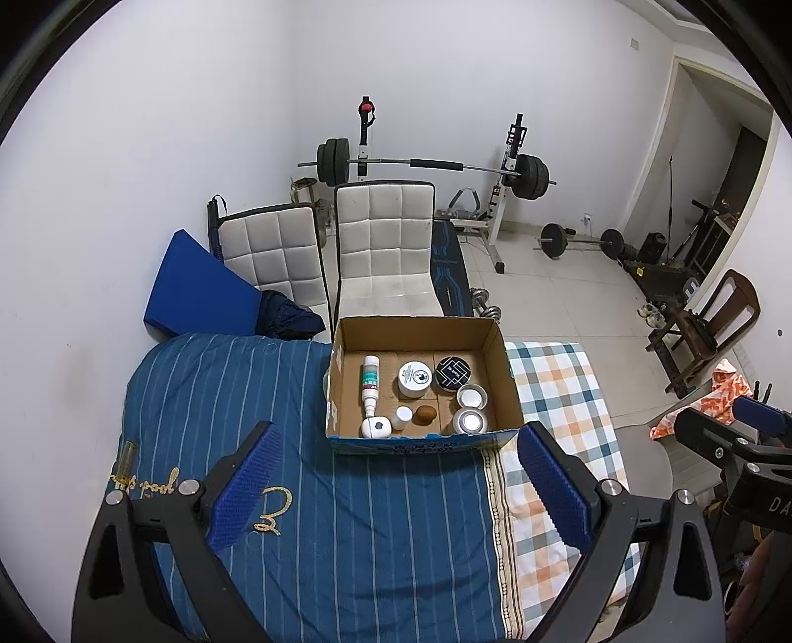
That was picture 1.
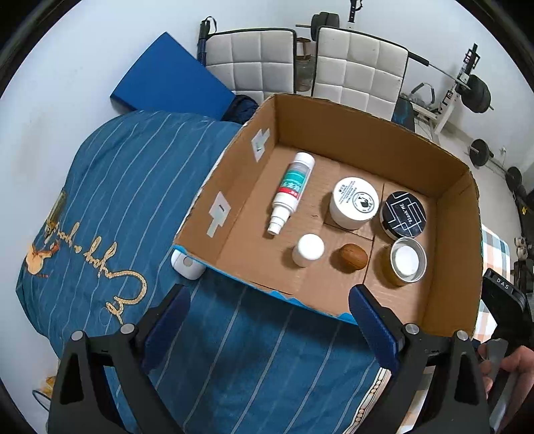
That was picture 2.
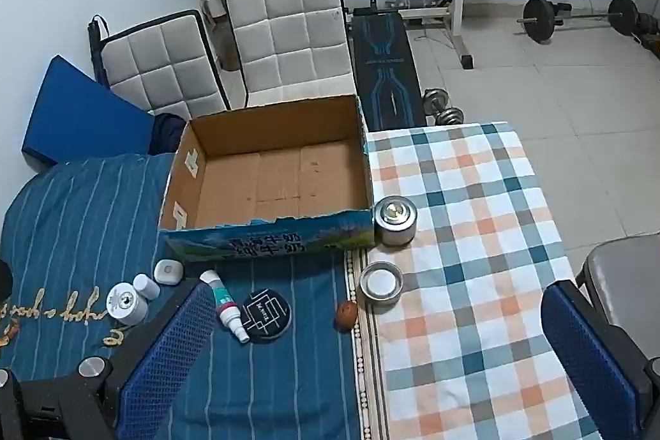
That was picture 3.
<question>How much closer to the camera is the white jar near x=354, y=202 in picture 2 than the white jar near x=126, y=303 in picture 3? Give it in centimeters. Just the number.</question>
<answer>27.6</answer>
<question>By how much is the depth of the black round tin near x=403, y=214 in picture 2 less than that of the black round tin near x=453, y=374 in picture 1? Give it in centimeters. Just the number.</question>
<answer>37.9</answer>
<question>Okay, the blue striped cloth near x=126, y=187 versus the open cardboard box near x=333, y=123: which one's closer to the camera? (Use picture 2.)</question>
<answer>open cardboard box</answer>
